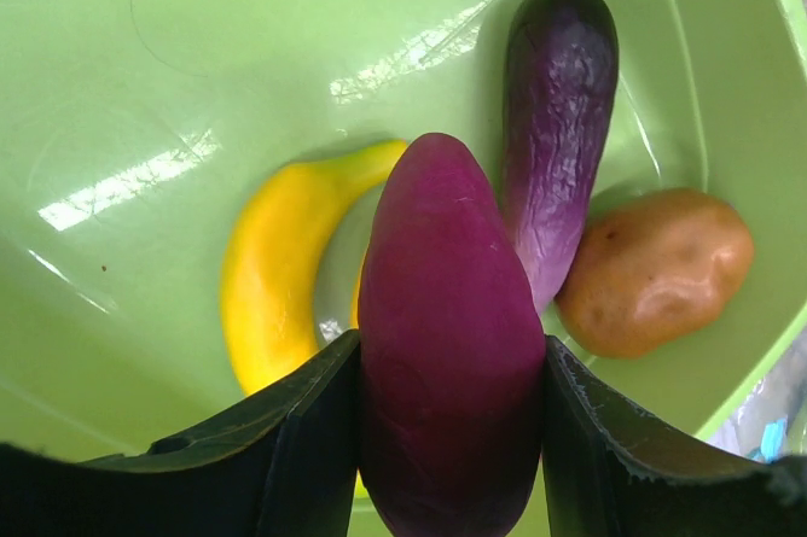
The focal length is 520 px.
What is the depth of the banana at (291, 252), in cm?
19.4
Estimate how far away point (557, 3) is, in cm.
18.8
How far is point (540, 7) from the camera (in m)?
0.191
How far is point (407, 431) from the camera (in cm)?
11.0
